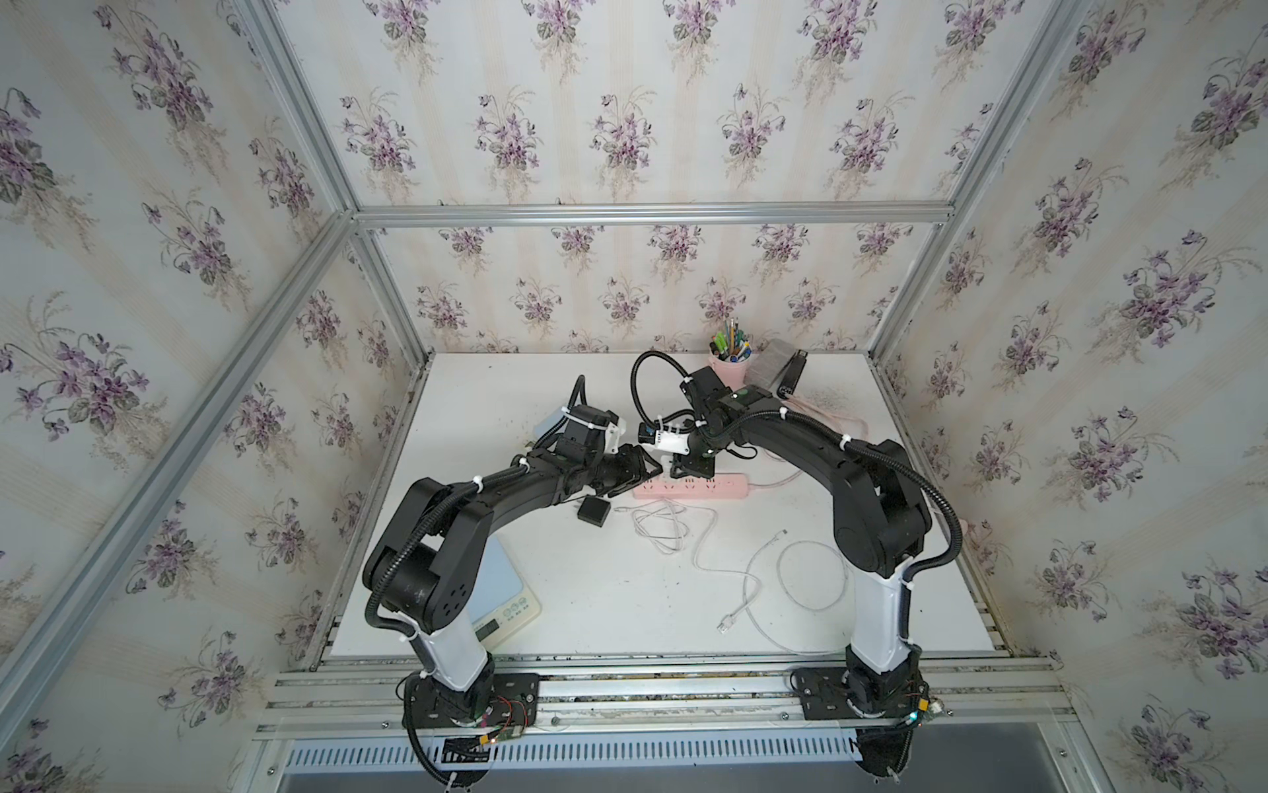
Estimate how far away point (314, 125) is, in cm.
80.9
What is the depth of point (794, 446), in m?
0.599
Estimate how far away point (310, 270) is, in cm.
80.2
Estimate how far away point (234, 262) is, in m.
0.696
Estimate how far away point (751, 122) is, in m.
0.872
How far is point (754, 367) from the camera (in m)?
1.159
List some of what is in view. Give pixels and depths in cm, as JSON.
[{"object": "thin white USB cable", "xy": [749, 564], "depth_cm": 88.3}, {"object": "aluminium enclosure frame", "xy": [359, 215], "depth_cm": 93.5}, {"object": "aluminium base rail", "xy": [1021, 694], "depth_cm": 76.2}]
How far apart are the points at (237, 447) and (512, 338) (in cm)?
61.9
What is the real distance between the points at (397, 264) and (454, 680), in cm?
84.0
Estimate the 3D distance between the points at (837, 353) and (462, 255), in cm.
93.8
